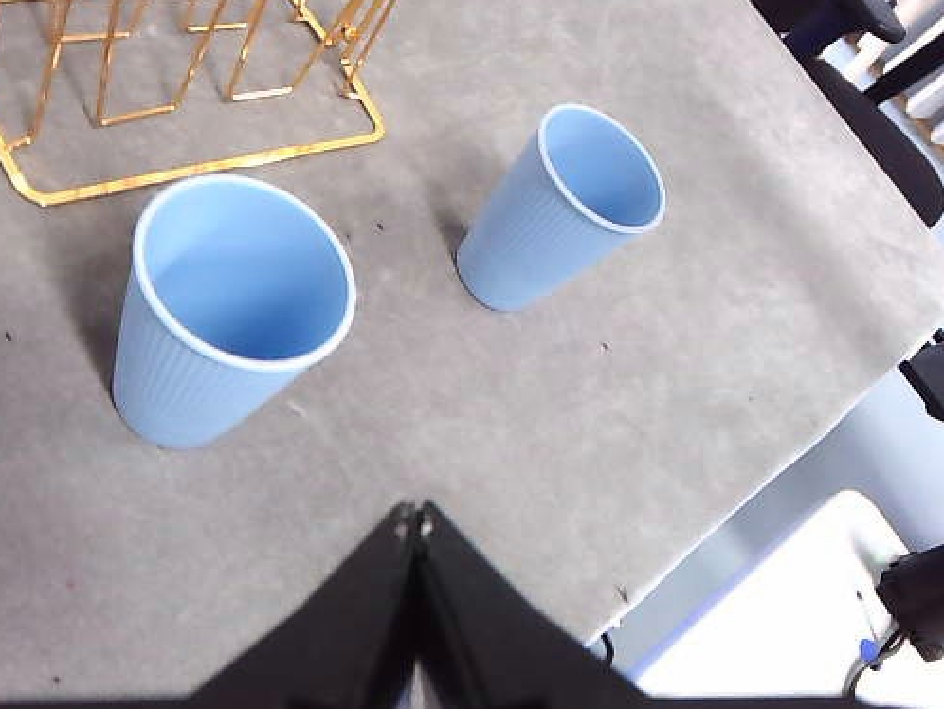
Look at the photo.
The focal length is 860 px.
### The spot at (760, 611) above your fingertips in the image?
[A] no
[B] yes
A

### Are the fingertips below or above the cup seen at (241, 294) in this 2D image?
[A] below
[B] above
A

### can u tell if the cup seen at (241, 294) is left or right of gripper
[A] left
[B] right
A

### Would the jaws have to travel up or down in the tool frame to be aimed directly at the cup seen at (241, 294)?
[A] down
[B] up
A

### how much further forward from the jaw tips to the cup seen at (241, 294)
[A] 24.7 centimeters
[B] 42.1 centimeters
A

